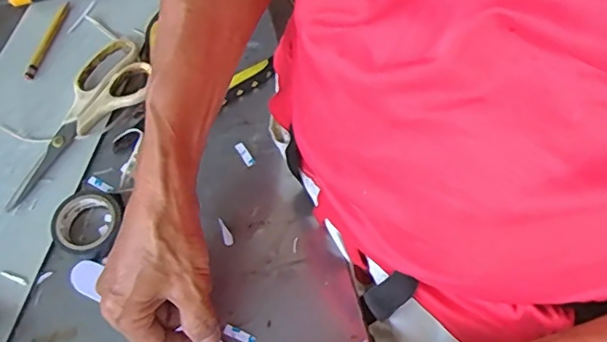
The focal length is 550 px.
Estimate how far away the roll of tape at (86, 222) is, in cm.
46.1
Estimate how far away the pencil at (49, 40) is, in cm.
55.9
